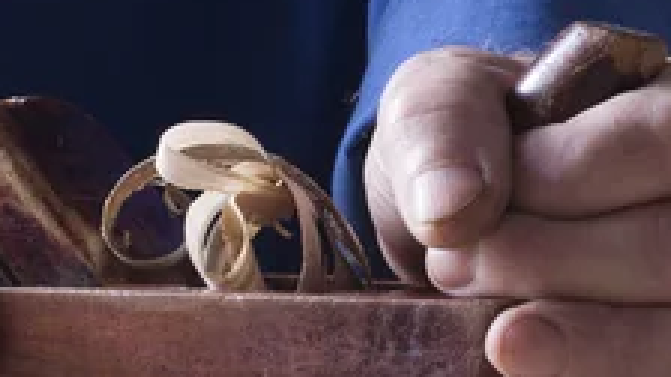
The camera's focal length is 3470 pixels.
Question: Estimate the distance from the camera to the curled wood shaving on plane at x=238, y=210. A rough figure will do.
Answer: 75 centimeters.

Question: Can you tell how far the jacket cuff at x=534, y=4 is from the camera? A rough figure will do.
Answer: 82 centimeters.

